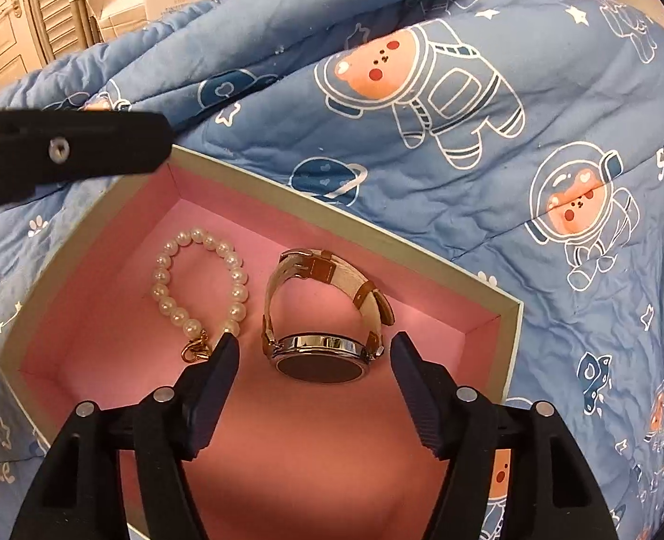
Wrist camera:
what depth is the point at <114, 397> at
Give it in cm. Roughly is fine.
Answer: ~11 cm
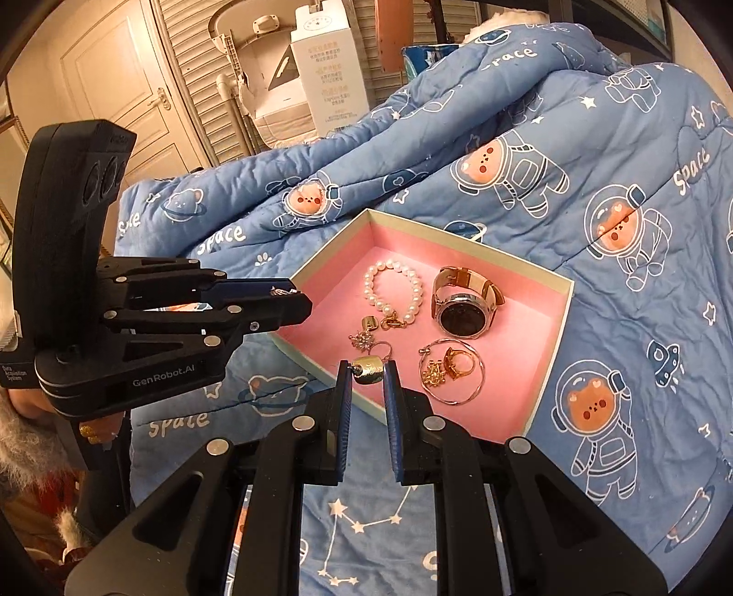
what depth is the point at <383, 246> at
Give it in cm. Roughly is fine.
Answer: ~29 cm
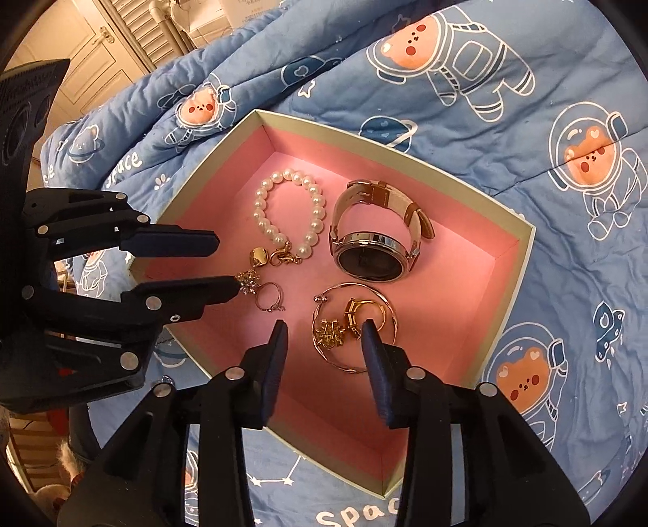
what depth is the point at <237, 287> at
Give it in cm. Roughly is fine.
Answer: ~12 cm
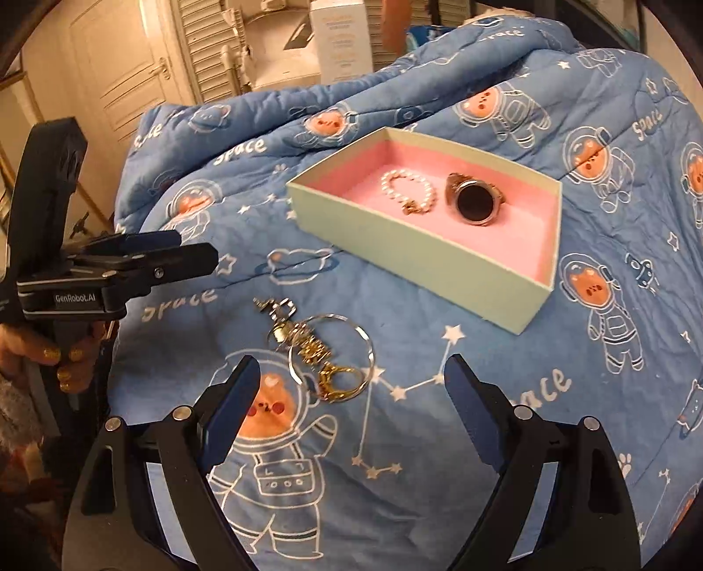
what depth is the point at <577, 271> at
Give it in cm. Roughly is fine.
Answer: ~17 cm
